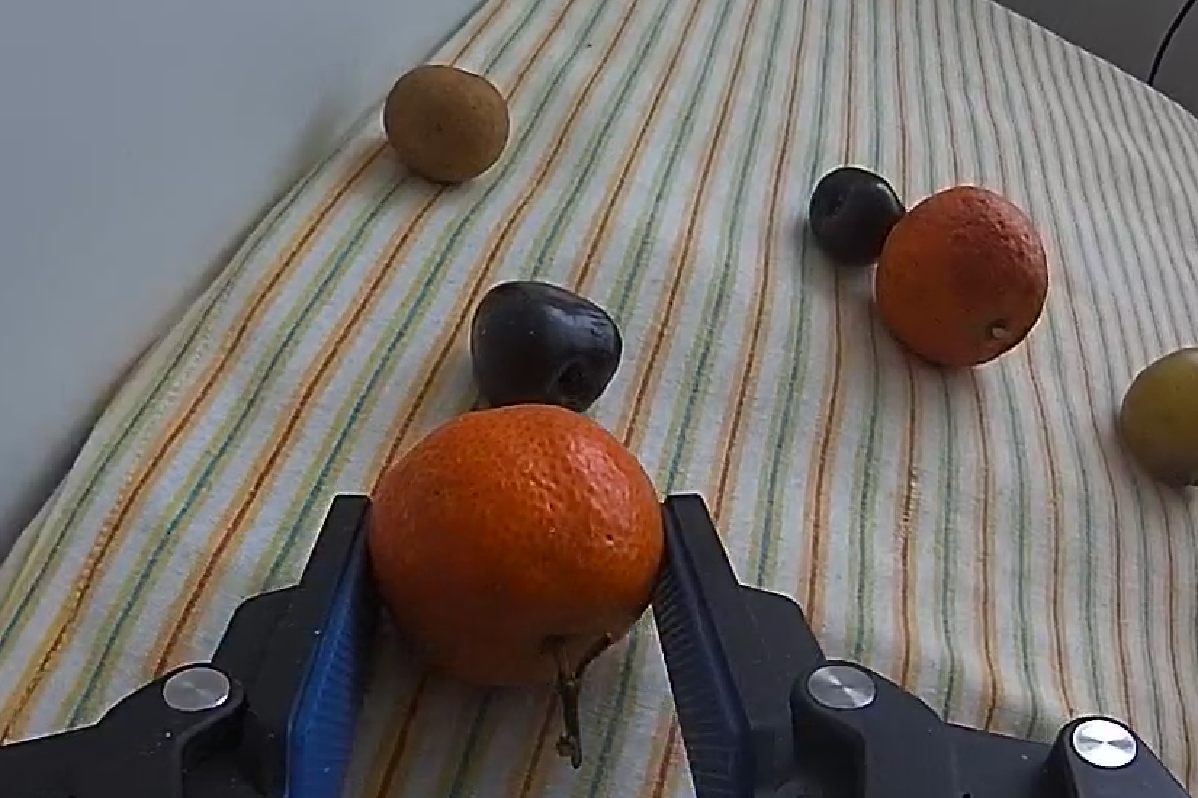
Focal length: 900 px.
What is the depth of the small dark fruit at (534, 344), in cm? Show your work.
Real size ≈ 2.5 cm
Edge pixels: (470, 339), (621, 352)
Apparent size = √((621 − 470)² + (352 − 339)²) = 152 px
Distance from the camera = focal length × real size ÷ apparent size = 900 × 2.5 ÷ 152 = 14.8 cm
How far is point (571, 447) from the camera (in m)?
0.10
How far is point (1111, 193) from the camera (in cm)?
26.1
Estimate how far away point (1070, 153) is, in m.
0.27
